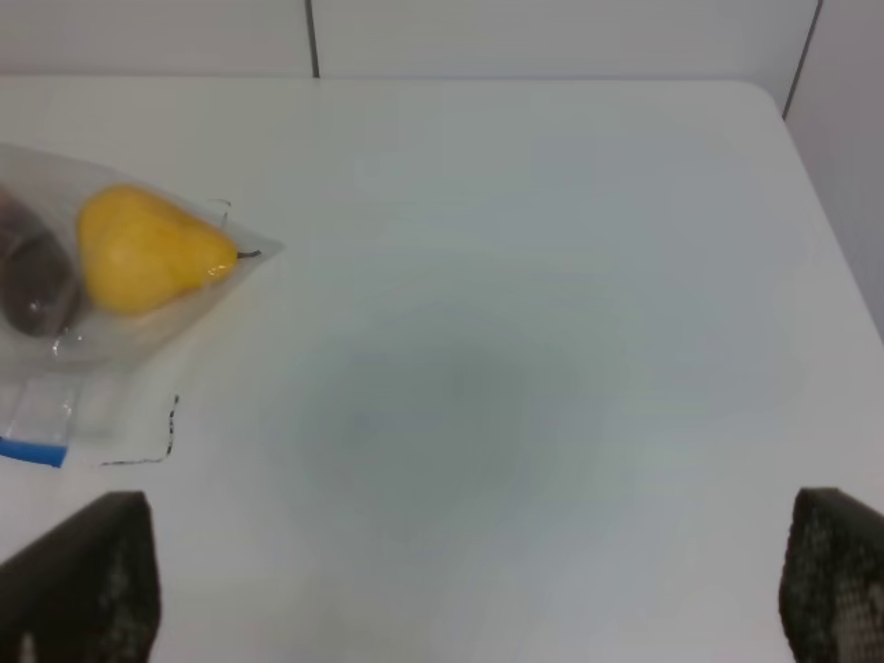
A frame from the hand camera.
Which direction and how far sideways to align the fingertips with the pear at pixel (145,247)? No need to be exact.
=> Left 18 centimetres.
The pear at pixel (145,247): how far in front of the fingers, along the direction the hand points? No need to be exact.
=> 38 centimetres.
